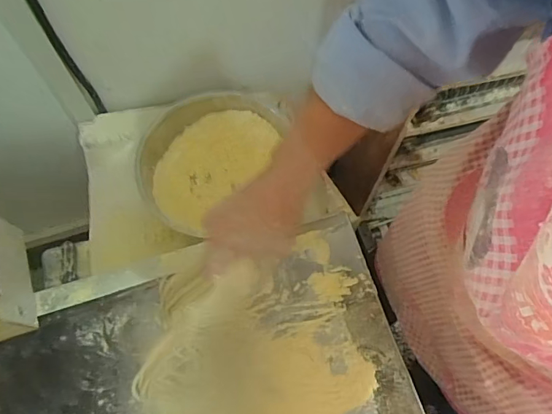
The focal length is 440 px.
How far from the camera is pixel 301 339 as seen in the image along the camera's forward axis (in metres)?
0.624

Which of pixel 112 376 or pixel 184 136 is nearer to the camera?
pixel 112 376

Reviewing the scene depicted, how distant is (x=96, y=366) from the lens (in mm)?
611

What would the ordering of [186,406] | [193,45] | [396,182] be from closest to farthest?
[186,406] < [193,45] < [396,182]

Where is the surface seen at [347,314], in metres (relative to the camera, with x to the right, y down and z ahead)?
(0.103, 0.153, 0.624)

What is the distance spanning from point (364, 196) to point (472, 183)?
1.824 feet

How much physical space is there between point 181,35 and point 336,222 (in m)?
0.404

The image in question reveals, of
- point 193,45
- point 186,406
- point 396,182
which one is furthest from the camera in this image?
point 396,182

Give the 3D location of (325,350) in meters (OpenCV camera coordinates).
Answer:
(0.071, 0.203, 0.617)

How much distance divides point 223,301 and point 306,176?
0.135 metres

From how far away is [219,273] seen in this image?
0.364 m

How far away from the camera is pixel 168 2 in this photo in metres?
0.673

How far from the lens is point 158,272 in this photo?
60.2 centimetres

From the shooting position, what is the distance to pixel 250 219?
349 millimetres

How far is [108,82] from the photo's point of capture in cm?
71.0

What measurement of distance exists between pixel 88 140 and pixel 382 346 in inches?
22.51

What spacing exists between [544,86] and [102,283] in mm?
554

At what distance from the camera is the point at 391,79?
31.5 cm

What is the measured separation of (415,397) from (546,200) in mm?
444

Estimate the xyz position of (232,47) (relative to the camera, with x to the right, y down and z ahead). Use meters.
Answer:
(-0.077, -0.284, 0.788)

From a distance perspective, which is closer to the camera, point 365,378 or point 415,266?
point 365,378

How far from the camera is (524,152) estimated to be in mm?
240

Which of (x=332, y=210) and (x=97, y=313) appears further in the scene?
(x=332, y=210)
